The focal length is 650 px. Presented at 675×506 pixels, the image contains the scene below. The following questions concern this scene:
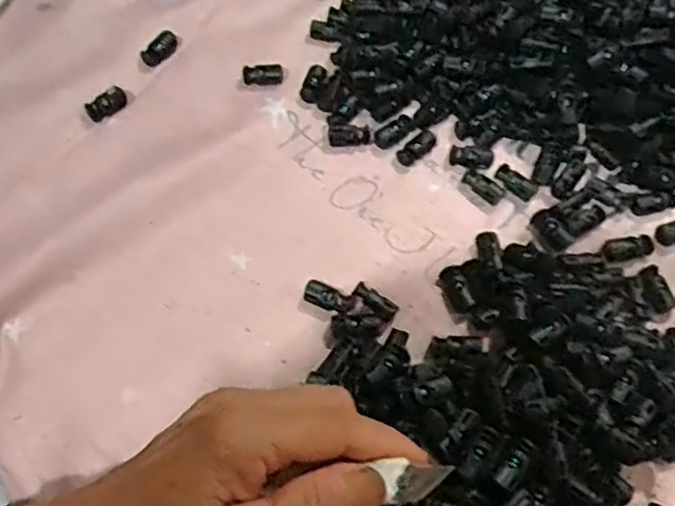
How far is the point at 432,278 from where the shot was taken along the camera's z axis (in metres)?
0.383

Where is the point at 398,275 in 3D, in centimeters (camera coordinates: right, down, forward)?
(3.5, 1.3, 38.1)

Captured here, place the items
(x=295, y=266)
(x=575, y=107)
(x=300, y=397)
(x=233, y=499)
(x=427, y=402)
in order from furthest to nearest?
(x=575, y=107)
(x=295, y=266)
(x=427, y=402)
(x=300, y=397)
(x=233, y=499)

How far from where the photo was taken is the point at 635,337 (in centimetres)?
35.7

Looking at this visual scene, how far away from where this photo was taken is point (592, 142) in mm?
422

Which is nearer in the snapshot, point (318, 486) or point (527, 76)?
point (318, 486)

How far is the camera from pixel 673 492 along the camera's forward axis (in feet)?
1.111

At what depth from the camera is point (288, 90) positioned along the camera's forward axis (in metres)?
0.432

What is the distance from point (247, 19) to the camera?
0.457 m

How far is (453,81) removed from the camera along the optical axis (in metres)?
0.427

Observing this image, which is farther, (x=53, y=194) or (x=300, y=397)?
(x=53, y=194)

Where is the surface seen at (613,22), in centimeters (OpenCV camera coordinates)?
(17.4, -14.7, 41.8)

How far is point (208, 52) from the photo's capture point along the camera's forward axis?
1.441 ft

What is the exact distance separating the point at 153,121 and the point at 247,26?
10.3cm

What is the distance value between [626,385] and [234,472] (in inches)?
8.55

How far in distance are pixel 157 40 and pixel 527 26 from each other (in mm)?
246

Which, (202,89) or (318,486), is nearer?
(318,486)

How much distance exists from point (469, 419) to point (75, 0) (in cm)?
39.2

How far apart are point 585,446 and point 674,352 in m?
0.076

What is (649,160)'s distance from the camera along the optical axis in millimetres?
414

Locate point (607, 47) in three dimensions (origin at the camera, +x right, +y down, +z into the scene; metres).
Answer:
(0.169, -0.129, 0.413)

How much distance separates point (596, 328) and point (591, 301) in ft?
0.070

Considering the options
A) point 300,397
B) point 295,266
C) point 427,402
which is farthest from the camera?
point 295,266
